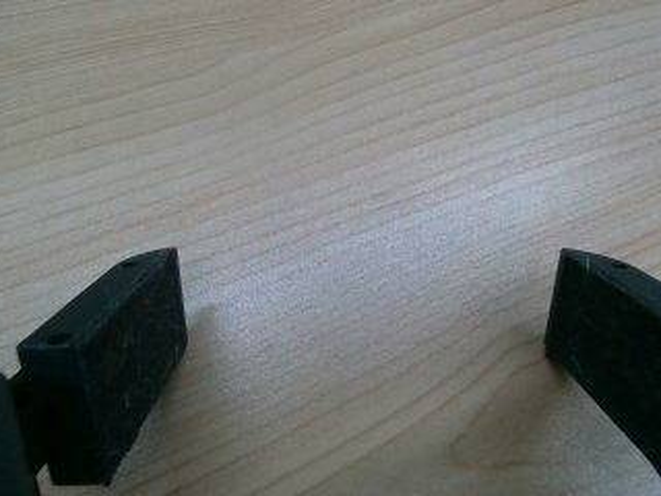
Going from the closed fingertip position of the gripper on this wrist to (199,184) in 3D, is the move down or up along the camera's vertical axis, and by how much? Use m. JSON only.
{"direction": "up", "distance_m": 0.025}

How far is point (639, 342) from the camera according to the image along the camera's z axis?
69 mm

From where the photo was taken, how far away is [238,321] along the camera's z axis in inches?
4.16

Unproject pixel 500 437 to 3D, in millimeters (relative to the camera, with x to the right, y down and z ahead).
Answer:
(36, 40, 95)

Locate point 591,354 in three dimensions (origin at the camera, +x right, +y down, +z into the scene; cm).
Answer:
(4.6, 1.9, 7.9)

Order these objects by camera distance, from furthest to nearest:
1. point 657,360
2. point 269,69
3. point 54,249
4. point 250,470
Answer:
point 269,69 > point 54,249 > point 250,470 > point 657,360

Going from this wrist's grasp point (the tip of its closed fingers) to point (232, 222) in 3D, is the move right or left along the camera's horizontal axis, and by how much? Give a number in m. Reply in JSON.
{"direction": "left", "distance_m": 0.033}

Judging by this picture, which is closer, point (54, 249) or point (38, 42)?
point (54, 249)

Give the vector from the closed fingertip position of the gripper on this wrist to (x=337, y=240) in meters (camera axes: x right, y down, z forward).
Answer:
(-0.006, -0.009, 0.002)

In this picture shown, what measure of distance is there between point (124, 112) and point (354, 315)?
0.093 metres

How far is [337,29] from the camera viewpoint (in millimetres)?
154

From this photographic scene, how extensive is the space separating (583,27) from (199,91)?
0.438ft

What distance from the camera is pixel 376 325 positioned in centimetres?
10.6

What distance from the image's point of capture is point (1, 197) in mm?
120

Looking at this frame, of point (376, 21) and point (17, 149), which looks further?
point (376, 21)

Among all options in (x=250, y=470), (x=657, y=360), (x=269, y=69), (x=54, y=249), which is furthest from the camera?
(x=269, y=69)

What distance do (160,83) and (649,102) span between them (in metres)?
0.154

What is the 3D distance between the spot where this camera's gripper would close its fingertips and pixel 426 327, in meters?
0.020

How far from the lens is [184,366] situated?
0.101 meters

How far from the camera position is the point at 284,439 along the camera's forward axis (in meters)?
0.094

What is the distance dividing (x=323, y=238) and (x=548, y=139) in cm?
7.4

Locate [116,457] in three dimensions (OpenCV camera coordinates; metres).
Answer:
(-0.033, 0.032, 0.067)

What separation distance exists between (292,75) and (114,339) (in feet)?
0.345

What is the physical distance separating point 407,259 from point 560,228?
4.2cm

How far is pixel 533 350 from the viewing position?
104 mm

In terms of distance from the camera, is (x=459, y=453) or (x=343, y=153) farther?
(x=343, y=153)

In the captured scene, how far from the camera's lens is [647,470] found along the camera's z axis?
92 millimetres
